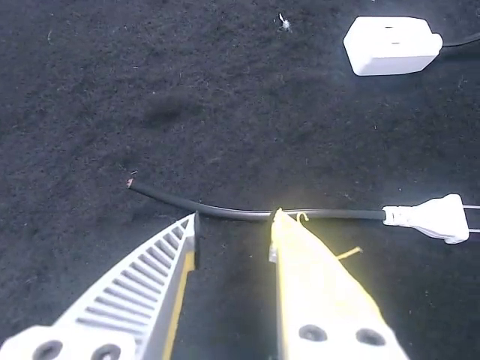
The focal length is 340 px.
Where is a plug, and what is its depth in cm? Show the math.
Pixel: (439, 217)
Edge pixels: (385, 218), (466, 218)
Span in the image = 466 − 385 = 81 px
Actual span ≈ 3.8 cm
Depth = focal length × actual span / span in the image = 340 × 3.8 / 81 = 16.0 cm
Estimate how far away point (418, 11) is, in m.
0.229
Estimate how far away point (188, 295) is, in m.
0.153
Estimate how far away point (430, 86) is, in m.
0.207
